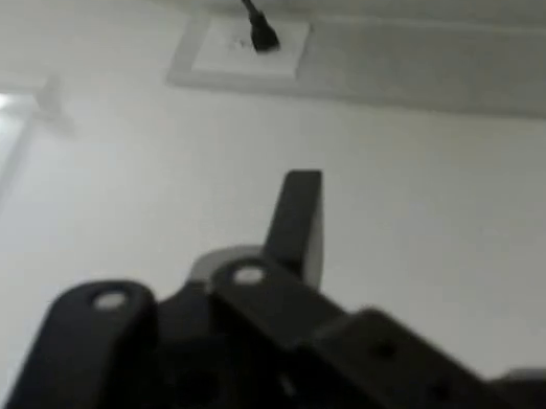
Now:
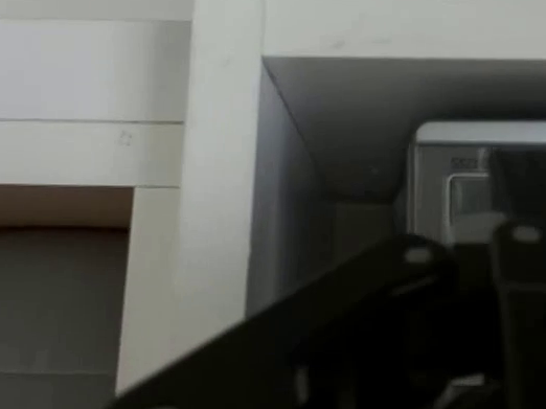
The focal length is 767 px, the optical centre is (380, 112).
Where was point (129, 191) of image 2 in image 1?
out of view
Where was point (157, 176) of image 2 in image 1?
out of view
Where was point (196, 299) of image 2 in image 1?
out of view
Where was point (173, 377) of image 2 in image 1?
on the gripper
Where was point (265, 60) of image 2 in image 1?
out of view
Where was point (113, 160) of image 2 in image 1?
out of view
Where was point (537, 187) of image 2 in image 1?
on the gripper
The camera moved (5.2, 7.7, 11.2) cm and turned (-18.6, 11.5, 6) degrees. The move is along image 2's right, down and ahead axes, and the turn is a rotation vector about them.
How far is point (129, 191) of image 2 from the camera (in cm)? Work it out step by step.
Match in image 1: out of view, so can't triangulate
Depth ≈ 22.9 cm
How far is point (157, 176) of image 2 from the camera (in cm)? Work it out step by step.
Match in image 1: out of view, so can't triangulate
Depth ≈ 22.0 cm
